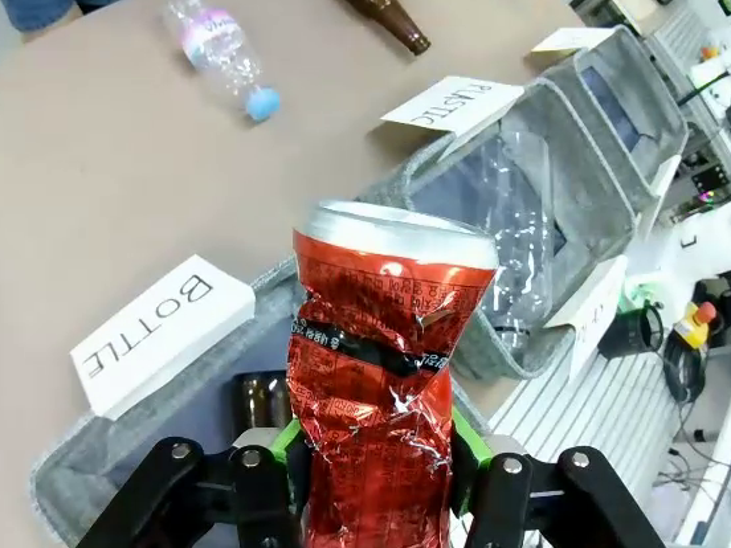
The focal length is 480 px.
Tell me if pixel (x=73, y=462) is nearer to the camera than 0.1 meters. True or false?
False.

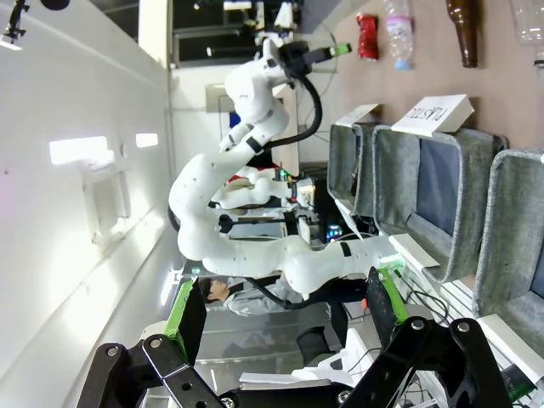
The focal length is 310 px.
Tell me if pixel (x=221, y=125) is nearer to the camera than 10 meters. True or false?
True.

